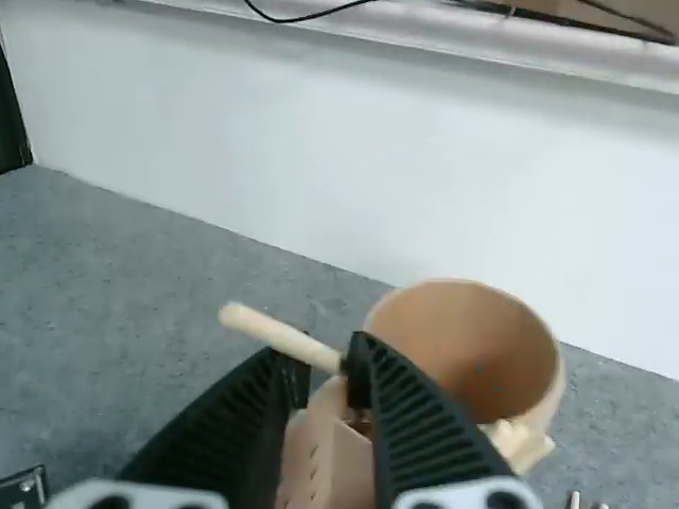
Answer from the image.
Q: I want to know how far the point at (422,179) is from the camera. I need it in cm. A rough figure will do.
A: 44 centimetres.
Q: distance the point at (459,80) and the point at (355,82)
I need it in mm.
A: 93 millimetres.
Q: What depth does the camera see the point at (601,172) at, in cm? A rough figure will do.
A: 38 centimetres.
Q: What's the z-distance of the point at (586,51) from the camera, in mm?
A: 323 millimetres.
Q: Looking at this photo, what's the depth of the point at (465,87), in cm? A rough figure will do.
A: 39 centimetres.
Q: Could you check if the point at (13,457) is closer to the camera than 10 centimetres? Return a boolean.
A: False
